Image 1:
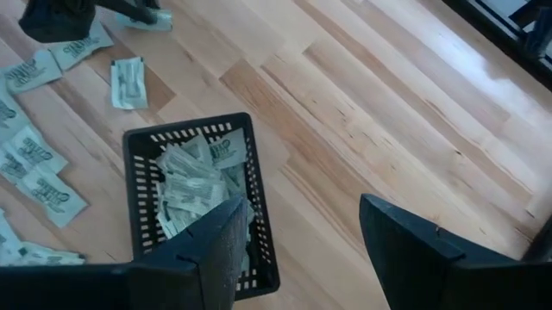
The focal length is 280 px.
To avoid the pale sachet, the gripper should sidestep right.
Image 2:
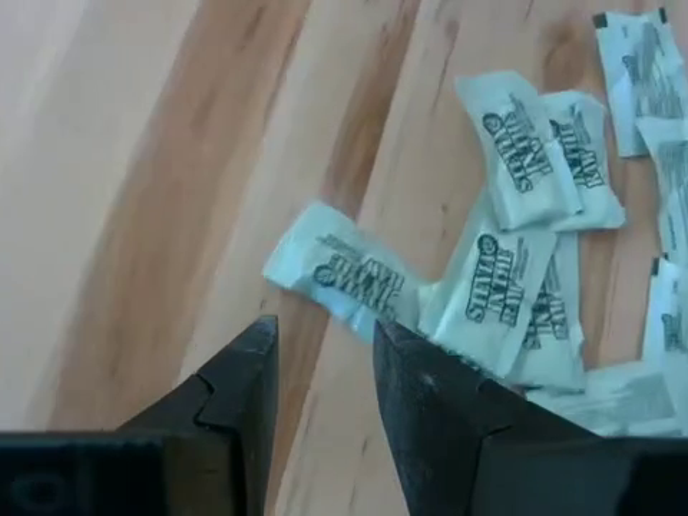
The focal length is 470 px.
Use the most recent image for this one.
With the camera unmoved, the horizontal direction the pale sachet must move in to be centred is left.
